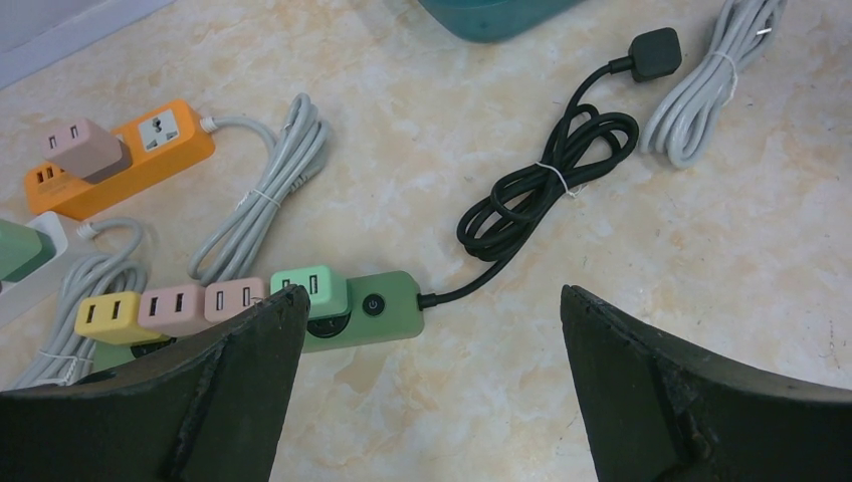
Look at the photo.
- If the gripper drifted off the pink plug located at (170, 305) and ended up over the white power strip, which way did it drift, left or right?
- Left
- To tap the white power strip on the edge farthest from the gripper, which edge should the gripper aim for, right or left as seen by the camera?
- Left
- From the camera's view, which side of the pink plug, right or left, is nearer to the gripper?
- Right
